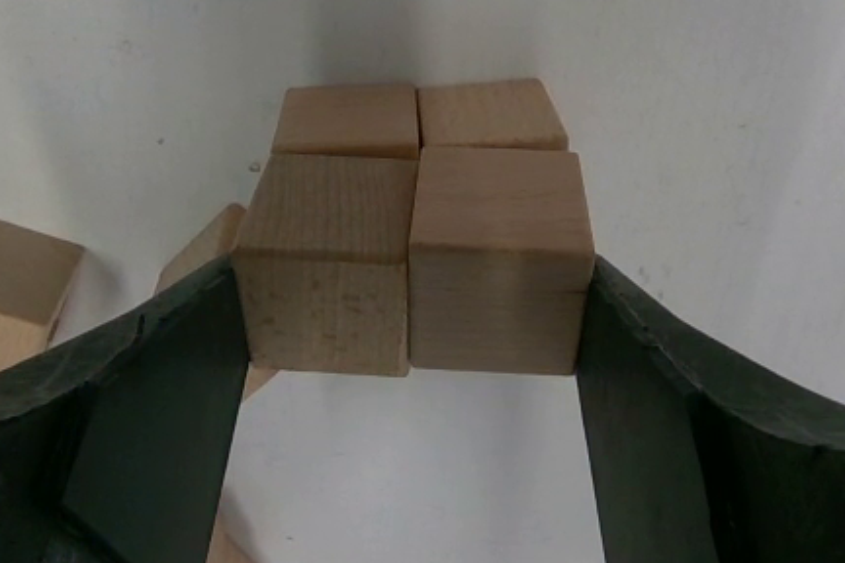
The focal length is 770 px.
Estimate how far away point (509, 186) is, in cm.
14.1
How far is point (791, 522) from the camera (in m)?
0.055
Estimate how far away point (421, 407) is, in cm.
23.5
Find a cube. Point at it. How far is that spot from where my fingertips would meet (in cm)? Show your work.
Where the fingertips would meet: pixel (412, 265), depth ≈ 14.9 cm
Cube: pixel (499, 223), depth ≈ 13.2 cm
Ahead = object depth - fingertip depth = 13.2 - 14.9 = -1.7 cm
Right of the fingertips ≈ 1.5 cm
Down from the fingertips ≈ -0.9 cm
Straight-line distance = √(ahead² + right² + down²) = √((-1.7)² + 1.5² + (-0.9)²) = 2.4 cm
